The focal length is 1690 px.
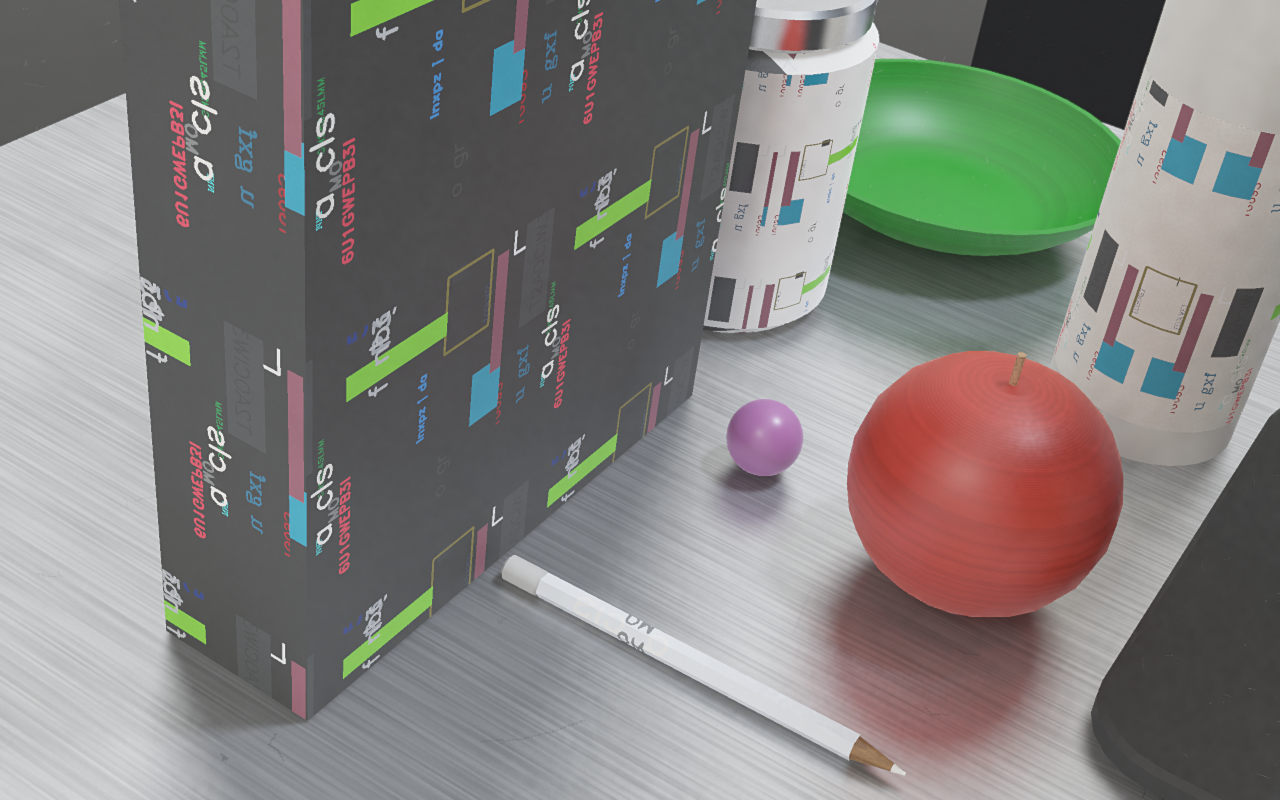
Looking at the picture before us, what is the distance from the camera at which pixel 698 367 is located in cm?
60.8

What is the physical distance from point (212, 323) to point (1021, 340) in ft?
1.153

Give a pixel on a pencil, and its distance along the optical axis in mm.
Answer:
[695, 664], 479 mm

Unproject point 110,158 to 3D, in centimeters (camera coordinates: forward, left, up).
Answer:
(67.8, 21.3, 9.7)

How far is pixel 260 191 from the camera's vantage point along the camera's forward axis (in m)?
0.365

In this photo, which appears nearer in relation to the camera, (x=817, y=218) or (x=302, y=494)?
(x=302, y=494)

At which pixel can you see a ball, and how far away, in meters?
[764,437], 0.545 meters

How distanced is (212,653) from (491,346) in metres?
0.115

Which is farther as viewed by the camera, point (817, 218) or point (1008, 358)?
point (817, 218)

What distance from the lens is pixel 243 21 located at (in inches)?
13.51

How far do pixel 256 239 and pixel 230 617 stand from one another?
125 mm

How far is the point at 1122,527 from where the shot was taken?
22.11 inches

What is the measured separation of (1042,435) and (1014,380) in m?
0.020

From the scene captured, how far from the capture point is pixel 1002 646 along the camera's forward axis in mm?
509

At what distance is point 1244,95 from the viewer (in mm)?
511

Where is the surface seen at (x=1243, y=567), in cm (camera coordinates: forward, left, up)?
(53.6, -19.2, -5.3)

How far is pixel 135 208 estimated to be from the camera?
39.2 cm

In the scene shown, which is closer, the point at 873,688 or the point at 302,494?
the point at 302,494

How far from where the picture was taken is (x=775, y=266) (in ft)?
1.990
